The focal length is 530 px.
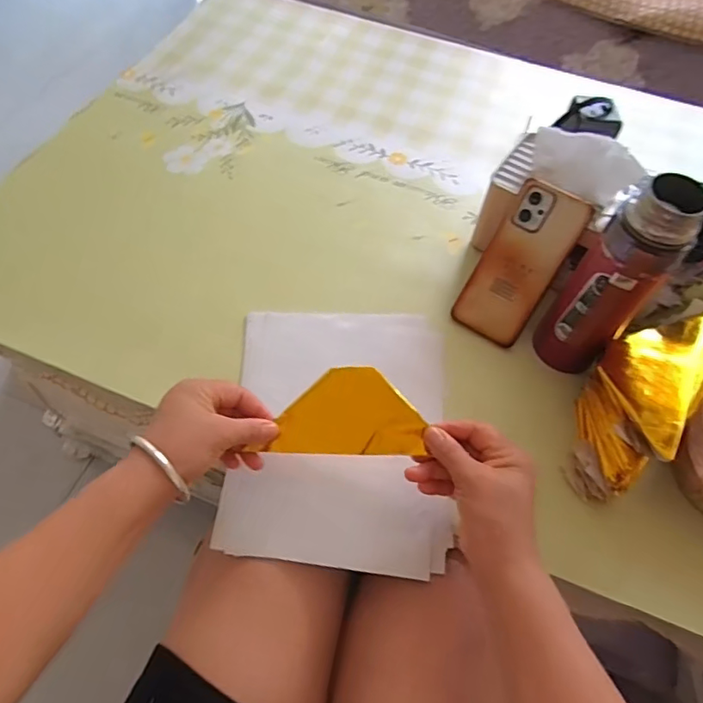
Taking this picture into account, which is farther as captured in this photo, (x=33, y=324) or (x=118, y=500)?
(x=33, y=324)

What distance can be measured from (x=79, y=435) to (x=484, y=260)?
2.310ft

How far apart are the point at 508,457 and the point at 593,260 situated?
7.44 inches

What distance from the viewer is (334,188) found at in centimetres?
69.5

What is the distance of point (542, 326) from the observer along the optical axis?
1.895 ft

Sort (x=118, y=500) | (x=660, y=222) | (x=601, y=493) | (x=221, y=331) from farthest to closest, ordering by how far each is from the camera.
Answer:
(x=221, y=331), (x=601, y=493), (x=660, y=222), (x=118, y=500)

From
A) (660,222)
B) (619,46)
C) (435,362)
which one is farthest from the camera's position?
(619,46)

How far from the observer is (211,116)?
2.467 ft

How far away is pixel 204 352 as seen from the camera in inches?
24.67

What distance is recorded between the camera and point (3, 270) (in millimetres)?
578

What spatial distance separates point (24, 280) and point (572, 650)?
2.031 ft

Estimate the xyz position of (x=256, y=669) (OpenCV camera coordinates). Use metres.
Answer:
(-0.077, 0.257, 0.432)

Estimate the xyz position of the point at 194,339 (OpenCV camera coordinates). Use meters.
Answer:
(-0.187, -0.014, 0.628)

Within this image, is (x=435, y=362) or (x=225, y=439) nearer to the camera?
(x=225, y=439)

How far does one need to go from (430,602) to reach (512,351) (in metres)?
0.27

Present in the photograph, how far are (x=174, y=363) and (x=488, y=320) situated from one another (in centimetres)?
35.5

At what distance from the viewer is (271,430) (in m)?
0.46

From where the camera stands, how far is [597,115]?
59.0cm

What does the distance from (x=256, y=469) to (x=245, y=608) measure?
4.49 inches

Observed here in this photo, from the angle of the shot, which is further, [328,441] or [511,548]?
[328,441]

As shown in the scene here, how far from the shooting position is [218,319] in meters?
0.65

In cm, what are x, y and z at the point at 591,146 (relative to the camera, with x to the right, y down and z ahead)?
(24.8, -21.2, 55.2)

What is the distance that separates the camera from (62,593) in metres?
0.35
